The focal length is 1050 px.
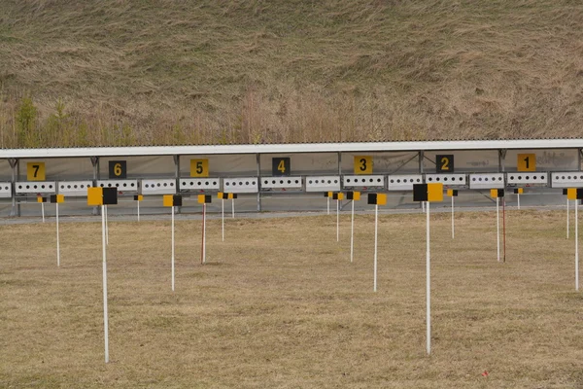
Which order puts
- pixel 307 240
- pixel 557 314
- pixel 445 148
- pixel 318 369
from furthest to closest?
1. pixel 445 148
2. pixel 307 240
3. pixel 557 314
4. pixel 318 369

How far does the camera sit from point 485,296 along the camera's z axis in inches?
700

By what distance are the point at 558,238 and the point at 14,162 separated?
23.2 metres

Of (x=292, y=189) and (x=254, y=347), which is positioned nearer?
(x=254, y=347)

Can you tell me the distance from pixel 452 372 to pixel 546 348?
184 centimetres

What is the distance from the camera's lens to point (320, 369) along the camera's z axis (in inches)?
468

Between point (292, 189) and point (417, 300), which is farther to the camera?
point (292, 189)

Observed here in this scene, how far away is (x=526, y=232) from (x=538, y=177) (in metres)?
8.74

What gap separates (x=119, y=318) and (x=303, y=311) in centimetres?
279

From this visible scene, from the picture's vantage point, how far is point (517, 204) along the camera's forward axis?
150ft

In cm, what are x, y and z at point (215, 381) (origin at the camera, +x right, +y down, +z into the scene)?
(-82, 200, 1127)

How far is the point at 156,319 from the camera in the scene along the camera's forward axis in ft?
51.3

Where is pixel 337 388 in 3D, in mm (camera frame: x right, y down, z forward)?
(476, 1998, 10859)

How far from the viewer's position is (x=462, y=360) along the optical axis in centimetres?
1220

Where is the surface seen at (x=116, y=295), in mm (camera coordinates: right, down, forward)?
(-3129, 1794, 18797)

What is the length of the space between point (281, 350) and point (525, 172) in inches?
1337

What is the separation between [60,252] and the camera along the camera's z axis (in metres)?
31.6

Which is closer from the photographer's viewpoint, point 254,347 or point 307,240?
point 254,347

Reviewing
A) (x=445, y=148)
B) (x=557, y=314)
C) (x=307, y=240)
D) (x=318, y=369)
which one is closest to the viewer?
(x=318, y=369)

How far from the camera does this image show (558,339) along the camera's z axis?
1334 cm

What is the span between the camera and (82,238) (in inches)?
1473

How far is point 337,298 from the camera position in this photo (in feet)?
58.5

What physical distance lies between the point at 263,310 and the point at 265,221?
2531 cm
